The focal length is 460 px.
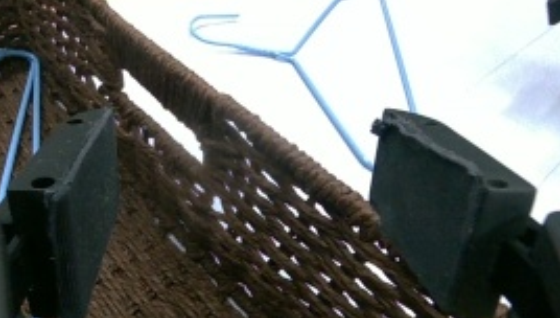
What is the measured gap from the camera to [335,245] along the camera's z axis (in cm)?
17.5

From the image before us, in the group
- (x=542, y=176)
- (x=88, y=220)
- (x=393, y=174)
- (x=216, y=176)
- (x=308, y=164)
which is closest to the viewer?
(x=88, y=220)

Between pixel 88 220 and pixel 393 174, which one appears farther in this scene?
pixel 393 174

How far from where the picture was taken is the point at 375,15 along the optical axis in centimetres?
50.1

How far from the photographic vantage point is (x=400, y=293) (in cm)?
16.1

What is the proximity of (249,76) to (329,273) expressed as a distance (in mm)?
244

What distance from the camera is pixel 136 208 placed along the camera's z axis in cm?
27.5

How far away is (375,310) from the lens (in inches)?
6.85

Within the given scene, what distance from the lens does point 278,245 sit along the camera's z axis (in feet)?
0.655

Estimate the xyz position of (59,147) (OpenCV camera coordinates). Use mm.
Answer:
(-45, -2, 88)

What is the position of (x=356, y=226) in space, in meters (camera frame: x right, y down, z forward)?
(0.026, 0.024, 0.164)

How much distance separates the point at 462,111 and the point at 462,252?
34.6 centimetres

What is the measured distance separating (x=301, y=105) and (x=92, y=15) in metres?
0.188

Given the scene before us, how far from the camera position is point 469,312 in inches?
3.62

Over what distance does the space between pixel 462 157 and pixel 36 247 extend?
0.082 metres

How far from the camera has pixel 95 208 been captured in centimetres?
9.1

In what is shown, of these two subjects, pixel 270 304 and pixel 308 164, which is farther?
pixel 270 304

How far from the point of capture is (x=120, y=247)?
254 mm

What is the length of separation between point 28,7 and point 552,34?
50.9 centimetres

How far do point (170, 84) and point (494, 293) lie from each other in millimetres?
161

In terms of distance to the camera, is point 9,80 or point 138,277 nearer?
point 138,277

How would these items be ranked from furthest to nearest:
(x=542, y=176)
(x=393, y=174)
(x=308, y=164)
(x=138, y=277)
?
(x=542, y=176), (x=138, y=277), (x=308, y=164), (x=393, y=174)

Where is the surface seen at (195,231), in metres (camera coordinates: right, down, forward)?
(-0.047, 0.040, 0.247)
